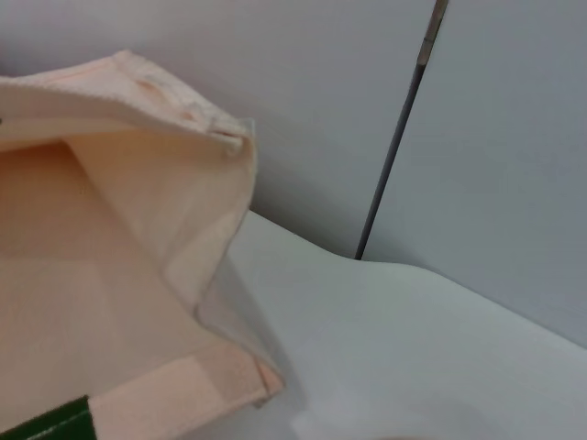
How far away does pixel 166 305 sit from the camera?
0.279 meters

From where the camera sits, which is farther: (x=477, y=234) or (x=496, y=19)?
(x=477, y=234)

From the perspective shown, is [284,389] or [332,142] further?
[332,142]

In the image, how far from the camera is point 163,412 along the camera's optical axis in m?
0.238

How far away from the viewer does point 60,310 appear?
26.9 centimetres

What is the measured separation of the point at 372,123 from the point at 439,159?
0.128 feet

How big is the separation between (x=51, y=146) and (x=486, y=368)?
28.4cm

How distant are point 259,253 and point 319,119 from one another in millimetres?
82

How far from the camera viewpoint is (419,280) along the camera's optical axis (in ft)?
1.033

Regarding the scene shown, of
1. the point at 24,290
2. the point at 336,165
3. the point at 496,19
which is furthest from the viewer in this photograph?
the point at 336,165

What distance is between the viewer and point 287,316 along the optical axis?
284 mm

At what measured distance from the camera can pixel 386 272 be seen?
0.316 meters

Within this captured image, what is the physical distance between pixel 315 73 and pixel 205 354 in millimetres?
153

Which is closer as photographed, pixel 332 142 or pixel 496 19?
pixel 496 19

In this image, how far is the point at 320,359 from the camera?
10.56 inches

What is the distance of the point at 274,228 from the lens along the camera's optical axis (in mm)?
330

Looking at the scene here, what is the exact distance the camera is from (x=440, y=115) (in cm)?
26.7

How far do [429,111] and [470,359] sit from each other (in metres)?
0.125

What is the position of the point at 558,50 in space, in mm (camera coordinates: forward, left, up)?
(227, -105, 69)

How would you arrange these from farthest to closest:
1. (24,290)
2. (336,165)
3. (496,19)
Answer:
1. (336,165)
2. (24,290)
3. (496,19)

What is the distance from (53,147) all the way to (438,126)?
0.235m

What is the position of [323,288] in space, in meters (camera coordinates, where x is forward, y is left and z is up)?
(0.301, -0.013, -0.036)

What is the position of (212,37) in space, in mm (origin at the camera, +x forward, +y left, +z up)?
(319, 50, 105)
